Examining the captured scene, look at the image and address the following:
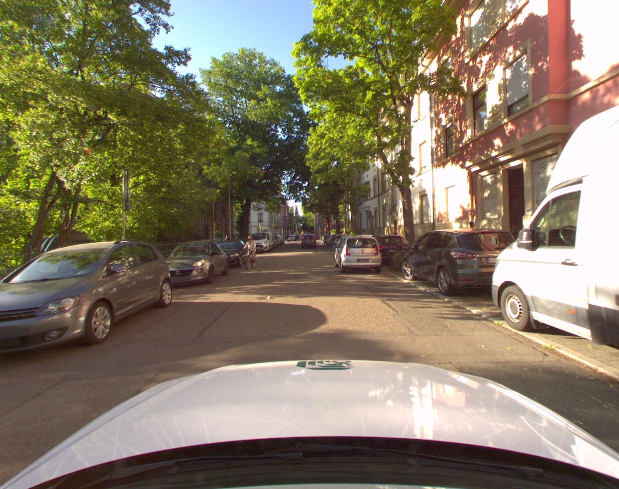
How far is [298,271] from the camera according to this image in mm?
13850

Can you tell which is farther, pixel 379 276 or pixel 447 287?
pixel 379 276

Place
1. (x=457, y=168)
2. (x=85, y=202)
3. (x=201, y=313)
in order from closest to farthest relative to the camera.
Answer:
(x=201, y=313)
(x=85, y=202)
(x=457, y=168)

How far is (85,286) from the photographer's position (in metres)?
5.15

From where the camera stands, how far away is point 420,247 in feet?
33.1

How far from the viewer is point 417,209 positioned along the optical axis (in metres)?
21.2

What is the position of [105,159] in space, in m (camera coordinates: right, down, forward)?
(-5.17, -2.14, 8.56)

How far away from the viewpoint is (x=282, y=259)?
21.3 metres

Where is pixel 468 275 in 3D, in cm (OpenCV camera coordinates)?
(348, 66, 722)

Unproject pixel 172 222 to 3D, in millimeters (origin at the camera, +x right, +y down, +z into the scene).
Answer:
(-7233, -1154, 17930)

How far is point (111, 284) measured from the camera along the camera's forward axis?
5.71m

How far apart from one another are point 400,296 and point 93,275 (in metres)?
6.36

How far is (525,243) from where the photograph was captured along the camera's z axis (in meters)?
4.78

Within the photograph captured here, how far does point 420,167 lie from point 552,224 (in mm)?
17108

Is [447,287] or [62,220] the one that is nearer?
[447,287]

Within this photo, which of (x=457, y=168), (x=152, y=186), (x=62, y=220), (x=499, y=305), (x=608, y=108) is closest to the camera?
(x=608, y=108)

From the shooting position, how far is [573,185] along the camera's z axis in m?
4.02

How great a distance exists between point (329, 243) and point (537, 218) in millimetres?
42784

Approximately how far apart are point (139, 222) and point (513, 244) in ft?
53.1

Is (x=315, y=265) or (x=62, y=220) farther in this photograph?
(x=315, y=265)

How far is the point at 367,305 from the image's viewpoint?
282 inches

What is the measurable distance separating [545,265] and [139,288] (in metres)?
6.82

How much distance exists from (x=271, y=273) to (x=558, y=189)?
421 inches
